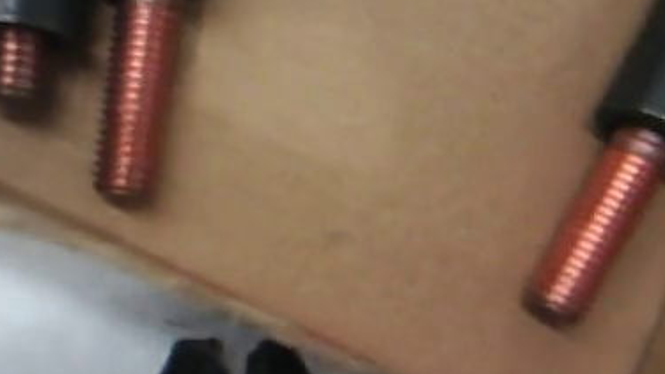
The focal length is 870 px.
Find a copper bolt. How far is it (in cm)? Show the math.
Location: (626, 178)
Edge pixels: (543, 321), (651, 132)
Span in the image = sqrt((651 - 543)**2 + (321 - 132)**2) = 218 px
True span ~ 3.4 cm
Distance from the camera = focal length * true span / span in the image = 870 * 3.4 / 218 = 13.6 cm
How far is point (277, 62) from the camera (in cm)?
13.4
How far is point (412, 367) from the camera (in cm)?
13.6
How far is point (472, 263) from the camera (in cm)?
13.9
